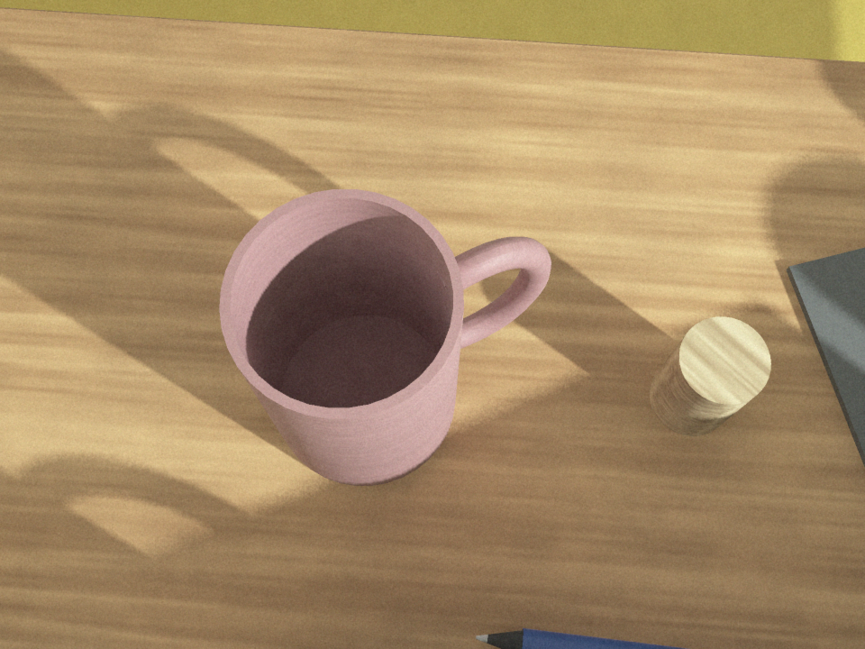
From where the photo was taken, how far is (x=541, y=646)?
13.70 inches

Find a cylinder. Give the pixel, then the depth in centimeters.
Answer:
(710, 376), 33.8 centimeters

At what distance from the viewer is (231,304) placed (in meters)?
0.285

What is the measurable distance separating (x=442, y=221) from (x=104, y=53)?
16.4 cm

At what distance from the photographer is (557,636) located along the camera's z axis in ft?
1.149

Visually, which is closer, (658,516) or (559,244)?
(658,516)

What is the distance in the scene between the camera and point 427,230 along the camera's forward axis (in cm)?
29.1

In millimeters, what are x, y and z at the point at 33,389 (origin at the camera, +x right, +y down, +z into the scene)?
(-152, 25, 387)

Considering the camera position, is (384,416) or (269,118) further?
(269,118)

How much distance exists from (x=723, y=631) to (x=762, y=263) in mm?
143

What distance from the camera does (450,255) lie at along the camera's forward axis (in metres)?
0.289

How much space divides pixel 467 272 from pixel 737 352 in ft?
0.336

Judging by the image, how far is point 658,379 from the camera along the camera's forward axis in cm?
37.3

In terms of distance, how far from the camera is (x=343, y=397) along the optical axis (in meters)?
0.382

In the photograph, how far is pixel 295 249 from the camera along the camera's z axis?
0.317 metres

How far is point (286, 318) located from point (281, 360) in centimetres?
2.3

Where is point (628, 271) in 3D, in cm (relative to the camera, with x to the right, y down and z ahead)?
(7.7, -2.1, 40.3)

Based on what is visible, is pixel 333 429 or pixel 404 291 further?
pixel 404 291
